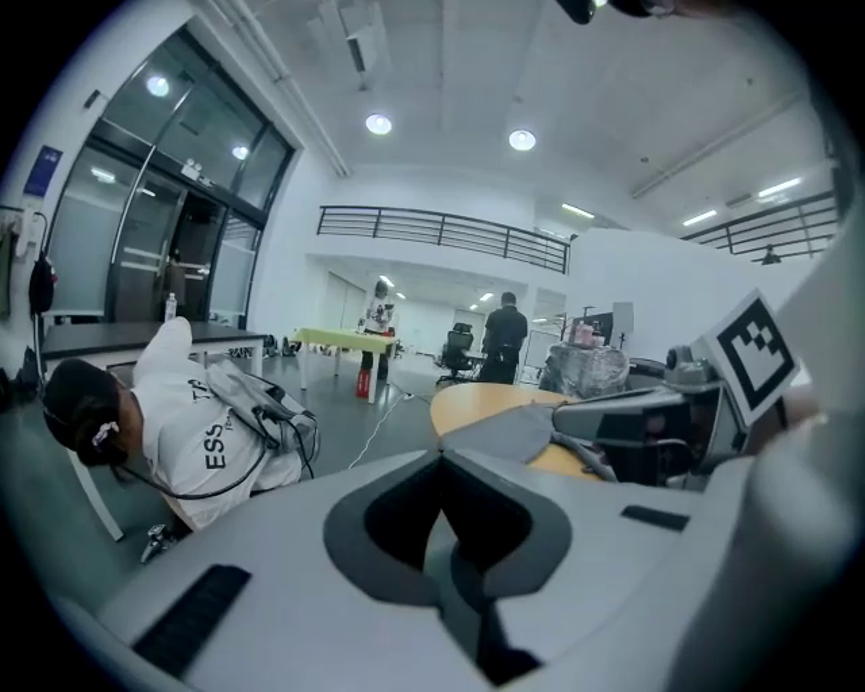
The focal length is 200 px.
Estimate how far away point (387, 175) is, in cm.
420.4
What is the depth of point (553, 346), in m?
1.768
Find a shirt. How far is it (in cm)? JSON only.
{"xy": [506, 323], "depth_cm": 200.6}
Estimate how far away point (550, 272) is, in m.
4.092
